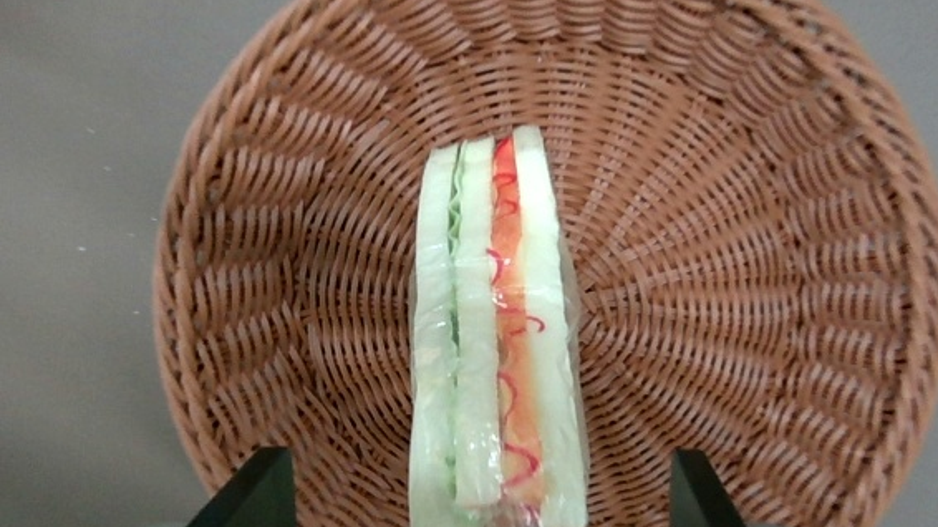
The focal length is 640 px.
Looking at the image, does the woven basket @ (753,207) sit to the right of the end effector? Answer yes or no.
yes
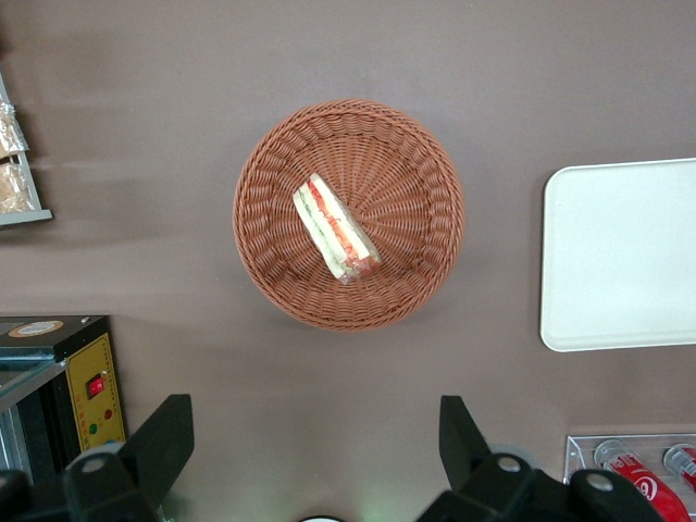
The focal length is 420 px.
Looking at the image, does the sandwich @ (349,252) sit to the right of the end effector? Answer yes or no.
yes
